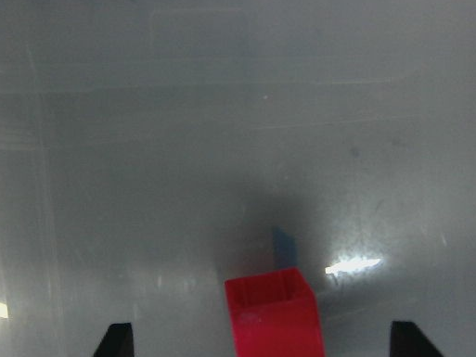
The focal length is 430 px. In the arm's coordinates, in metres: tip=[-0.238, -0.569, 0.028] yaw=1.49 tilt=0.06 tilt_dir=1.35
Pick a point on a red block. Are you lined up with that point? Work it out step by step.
Red block: at (276, 339)
Going straight down, the gripper lands at: (263, 329)
Gap right in the image ≈ 0.004 m
Gap up in the image ≈ -0.001 m
Image right, in the arm's axes = (cos(yaw), sin(yaw)) = (cos(1.49), sin(1.49)) = (0.081, 0.997)
Image up, in the arm's axes = (-sin(yaw), cos(yaw)) = (-0.997, 0.081)
Move = gap right * image right + gap up * image up = 0.004 * (0.081, 0.997) + (-0.001) * (-0.997, 0.081) = (0.001, 0.004) m
Target = tip + move = (-0.238, -0.569) + (0.001, 0.004) = (-0.237, -0.565) m
Distance to move = sqrt(0.001^2 + 0.004^2) = 0.004 m
Lined up (within 0.02 m)? 0.004 < 0.02, so yes
